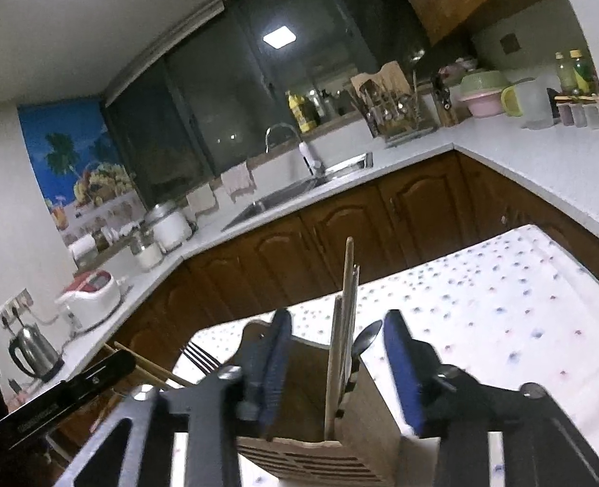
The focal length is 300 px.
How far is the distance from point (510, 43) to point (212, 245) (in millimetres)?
1790

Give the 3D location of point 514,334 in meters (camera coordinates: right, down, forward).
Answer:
(0.246, 0.108, 0.267)

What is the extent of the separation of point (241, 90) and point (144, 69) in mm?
886

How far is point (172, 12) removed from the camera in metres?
1.400

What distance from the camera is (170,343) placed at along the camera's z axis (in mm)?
1238

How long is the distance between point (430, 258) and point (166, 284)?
4.111 ft

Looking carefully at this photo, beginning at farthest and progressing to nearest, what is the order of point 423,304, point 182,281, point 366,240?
point 182,281
point 366,240
point 423,304

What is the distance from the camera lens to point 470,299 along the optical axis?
362 mm

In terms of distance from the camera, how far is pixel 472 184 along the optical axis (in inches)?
38.38

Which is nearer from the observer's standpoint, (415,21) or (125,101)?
(415,21)

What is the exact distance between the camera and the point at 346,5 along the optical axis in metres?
1.394

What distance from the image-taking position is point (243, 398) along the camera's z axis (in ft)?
0.252

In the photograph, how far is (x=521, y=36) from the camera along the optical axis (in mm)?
774

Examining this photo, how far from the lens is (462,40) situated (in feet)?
4.235

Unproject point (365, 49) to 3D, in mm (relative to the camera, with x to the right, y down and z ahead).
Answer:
(364, -1167, 1479)

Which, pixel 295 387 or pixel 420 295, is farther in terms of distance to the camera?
pixel 420 295

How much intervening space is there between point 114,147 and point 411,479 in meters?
2.649

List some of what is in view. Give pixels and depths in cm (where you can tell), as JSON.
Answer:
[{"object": "fork", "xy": [199, 359]}, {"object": "spoon", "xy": [369, 336], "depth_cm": 19.7}, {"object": "slatted wooden utensil holder", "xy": [321, 464], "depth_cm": 19.2}]
